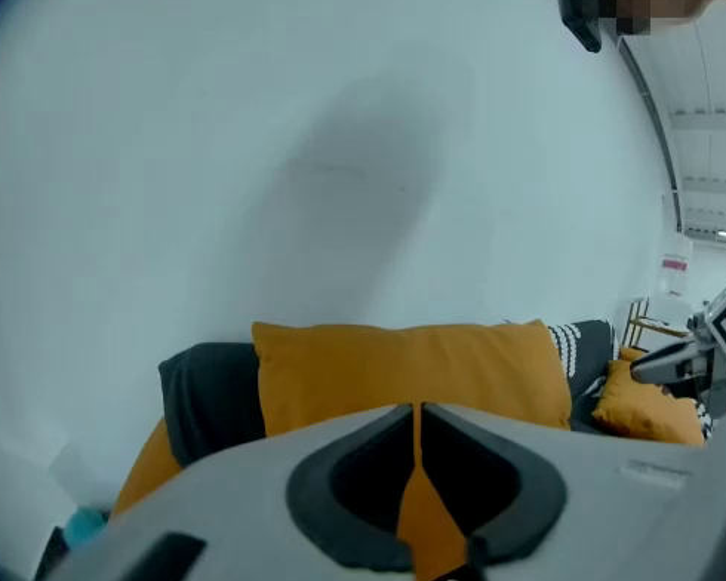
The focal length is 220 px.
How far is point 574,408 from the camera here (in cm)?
47.8

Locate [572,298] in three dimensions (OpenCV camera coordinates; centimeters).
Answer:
(73.9, 2.5, 58.1)

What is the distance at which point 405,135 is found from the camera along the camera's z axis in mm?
349

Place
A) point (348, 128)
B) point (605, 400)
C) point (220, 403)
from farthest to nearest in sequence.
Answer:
point (605, 400), point (348, 128), point (220, 403)

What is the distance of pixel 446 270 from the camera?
0.42 m

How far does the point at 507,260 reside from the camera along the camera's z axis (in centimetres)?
45.9

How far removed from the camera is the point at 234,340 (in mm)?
340

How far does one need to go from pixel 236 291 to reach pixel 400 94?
1.425 ft

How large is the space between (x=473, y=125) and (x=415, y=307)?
408 mm

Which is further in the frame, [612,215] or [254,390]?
[612,215]

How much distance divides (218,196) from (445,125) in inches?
16.30

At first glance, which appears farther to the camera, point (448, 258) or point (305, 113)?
point (448, 258)

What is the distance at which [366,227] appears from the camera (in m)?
0.36

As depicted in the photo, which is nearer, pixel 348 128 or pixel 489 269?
pixel 348 128

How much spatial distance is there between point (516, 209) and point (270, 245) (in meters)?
0.53

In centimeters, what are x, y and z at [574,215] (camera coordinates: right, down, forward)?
(67.6, -25.9, 51.2)

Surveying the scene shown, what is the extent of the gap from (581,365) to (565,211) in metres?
0.55

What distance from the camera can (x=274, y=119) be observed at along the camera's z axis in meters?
0.30

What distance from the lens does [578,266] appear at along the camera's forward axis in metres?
0.56

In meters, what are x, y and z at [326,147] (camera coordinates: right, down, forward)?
(-0.064, -0.224, 0.325)

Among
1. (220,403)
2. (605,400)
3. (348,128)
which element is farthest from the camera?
(605,400)

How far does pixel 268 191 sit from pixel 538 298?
694 millimetres

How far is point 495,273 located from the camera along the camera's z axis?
455 millimetres
